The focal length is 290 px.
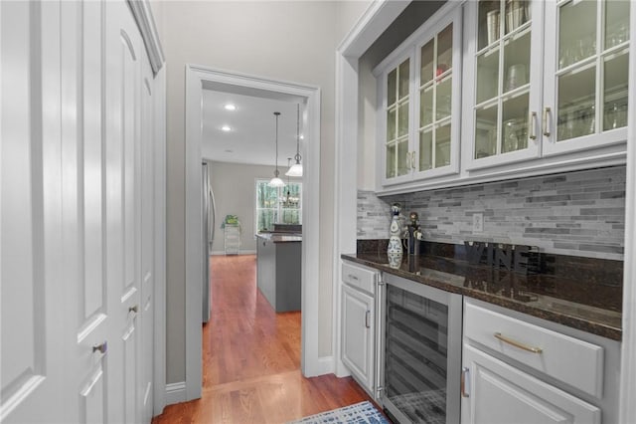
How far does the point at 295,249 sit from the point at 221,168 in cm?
619

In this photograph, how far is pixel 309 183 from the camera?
7.13 feet

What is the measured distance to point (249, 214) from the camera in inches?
370

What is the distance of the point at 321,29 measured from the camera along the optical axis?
2.24 m

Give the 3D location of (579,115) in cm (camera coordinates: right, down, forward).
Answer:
(96, -35, 108)

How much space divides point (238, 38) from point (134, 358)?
2003 millimetres

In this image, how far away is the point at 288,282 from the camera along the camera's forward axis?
364 centimetres

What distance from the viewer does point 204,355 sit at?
2.47 m

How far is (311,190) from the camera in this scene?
7.11ft

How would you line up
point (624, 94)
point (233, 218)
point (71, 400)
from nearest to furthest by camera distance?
point (71, 400)
point (624, 94)
point (233, 218)

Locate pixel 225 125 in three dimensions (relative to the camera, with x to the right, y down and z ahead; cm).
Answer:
(-172, -159, 545)

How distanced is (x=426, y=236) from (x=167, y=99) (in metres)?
2.01

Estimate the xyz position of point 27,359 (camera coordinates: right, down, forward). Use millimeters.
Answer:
(-506, 257, 513)

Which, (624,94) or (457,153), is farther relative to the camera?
(457,153)

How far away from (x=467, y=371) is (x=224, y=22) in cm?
243

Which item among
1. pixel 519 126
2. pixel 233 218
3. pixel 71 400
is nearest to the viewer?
pixel 71 400

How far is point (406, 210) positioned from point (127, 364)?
6.59 feet

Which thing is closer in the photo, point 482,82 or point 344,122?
point 482,82

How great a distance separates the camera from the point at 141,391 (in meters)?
1.40

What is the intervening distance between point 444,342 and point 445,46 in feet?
5.13

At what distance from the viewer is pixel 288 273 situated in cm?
364

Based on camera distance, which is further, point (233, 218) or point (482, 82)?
point (233, 218)

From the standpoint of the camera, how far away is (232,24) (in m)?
2.03
